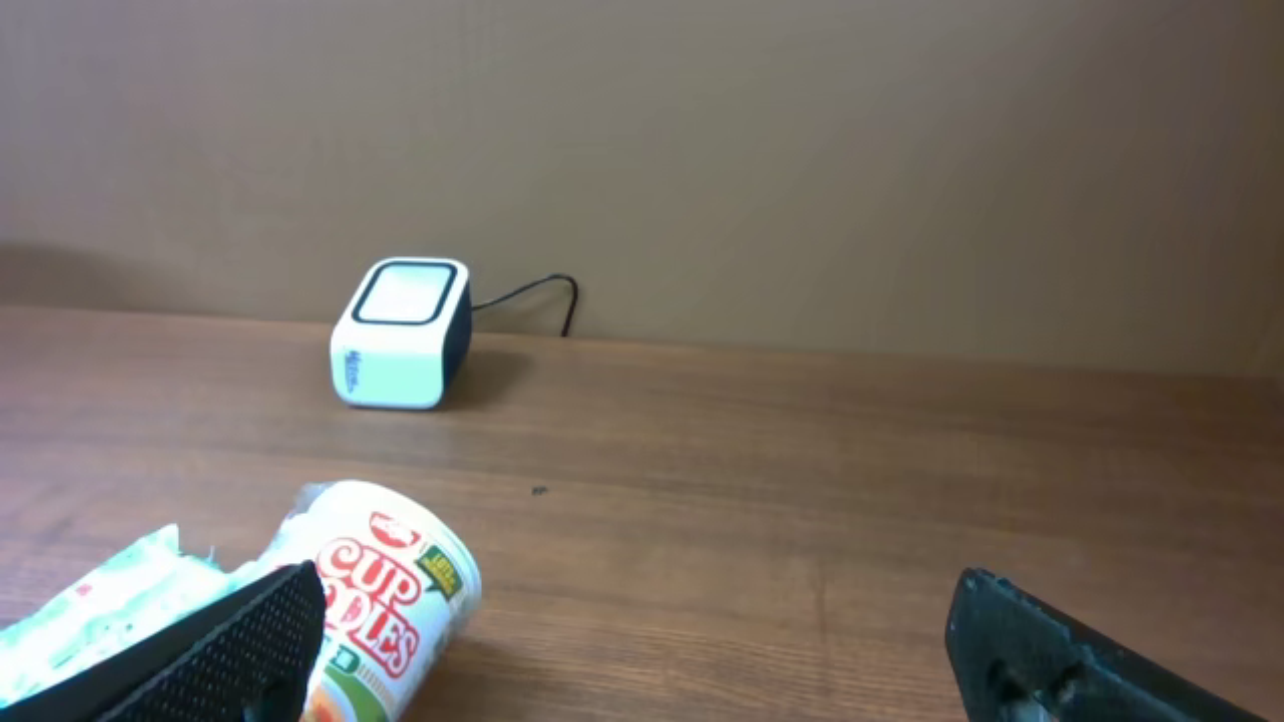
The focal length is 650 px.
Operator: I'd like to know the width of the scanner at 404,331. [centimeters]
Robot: 10.6 centimeters
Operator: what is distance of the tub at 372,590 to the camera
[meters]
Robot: 0.241 meters
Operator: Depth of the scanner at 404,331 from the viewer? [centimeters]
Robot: 49.8 centimeters
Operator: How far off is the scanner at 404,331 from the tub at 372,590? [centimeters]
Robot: 29.0 centimeters
